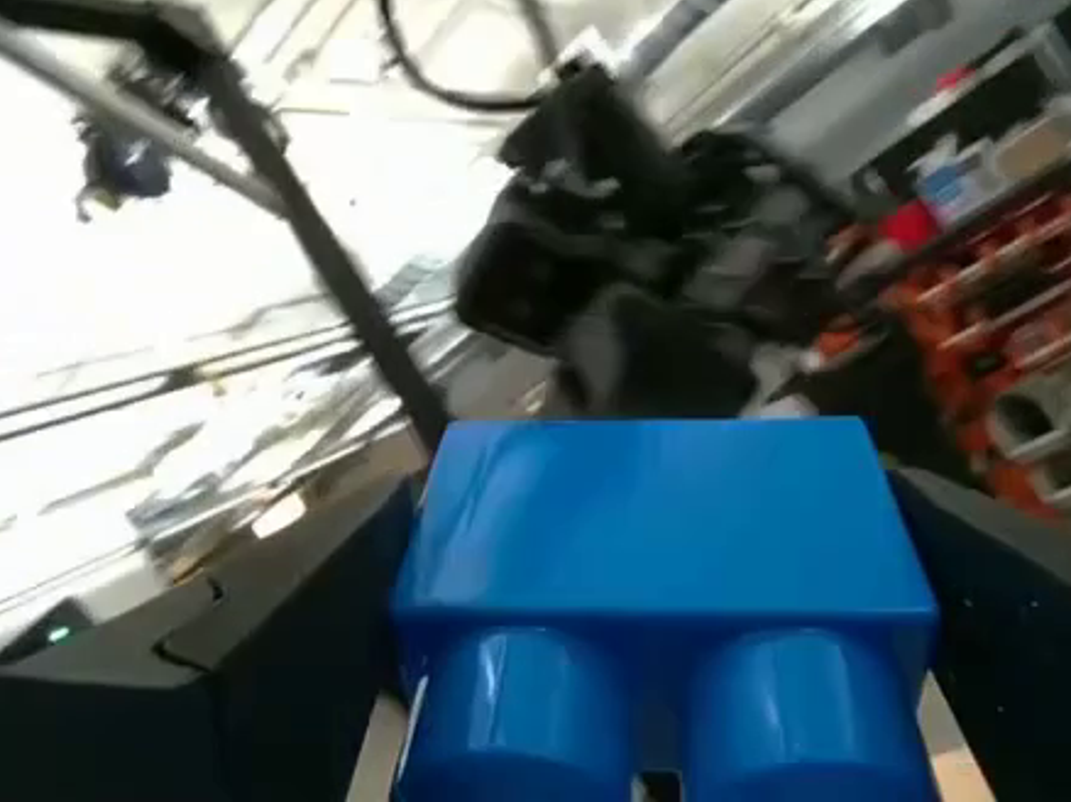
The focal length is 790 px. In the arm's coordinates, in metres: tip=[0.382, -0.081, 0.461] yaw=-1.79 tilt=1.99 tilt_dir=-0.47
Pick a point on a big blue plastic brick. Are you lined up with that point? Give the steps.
Big blue plastic brick: pixel (666, 605)
Going straight down, the gripper lands at: (644, 499)
Offset right in the image: about -0.005 m, after correcting for the viewing angle (in raw pixels, the point is right of the landing spot)
Offset up in the image: about -0.021 m
Image right, in the arm's axes = (cos(yaw), sin(yaw)) = (cos(-1.79), sin(-1.79)) = (-0.217, -0.976)
Image up, in the arm's axes = (-sin(yaw), cos(yaw)) = (0.976, -0.217)
Move = offset right * image right + offset up * image up = -0.005 * (-0.217, -0.976) + (-0.021) * (0.976, -0.217) = (-0.019, 0.009) m
Target = tip + move = (0.382, -0.081) + (-0.019, 0.009) = (0.363, -0.072) m
Distance to move = sqrt((-0.019)^2 + 0.009^2) = 0.021 m
Lined up (within 0.02 m)? 0.021 >= 0.02, so no
